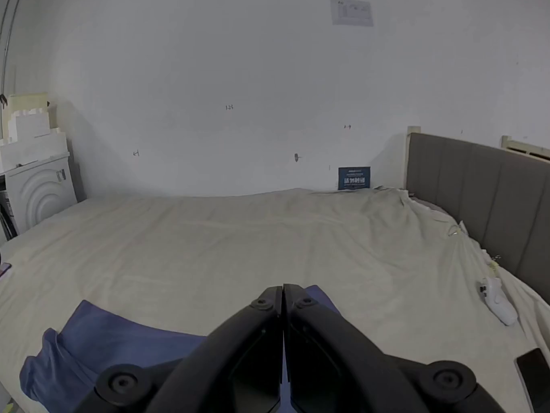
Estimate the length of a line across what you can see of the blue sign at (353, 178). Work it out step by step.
Actual size ≈ 17.6 cm
Endpoints: (338, 178), (370, 178)
Size in pixels = 370 − 338 = 32 px
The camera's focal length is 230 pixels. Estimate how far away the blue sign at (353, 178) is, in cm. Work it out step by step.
Depth = focal length × actual size ÷ size in pixels = 230 × 17.6 ÷ 32 = 126.5 cm
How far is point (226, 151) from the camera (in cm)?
117.9
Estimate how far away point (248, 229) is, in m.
0.77
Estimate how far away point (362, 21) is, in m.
0.95
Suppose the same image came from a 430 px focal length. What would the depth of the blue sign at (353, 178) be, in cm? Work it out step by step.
Depth = focal length × actual size ÷ size in pixels = 430 × 17.6 ÷ 32 = 236.5 cm
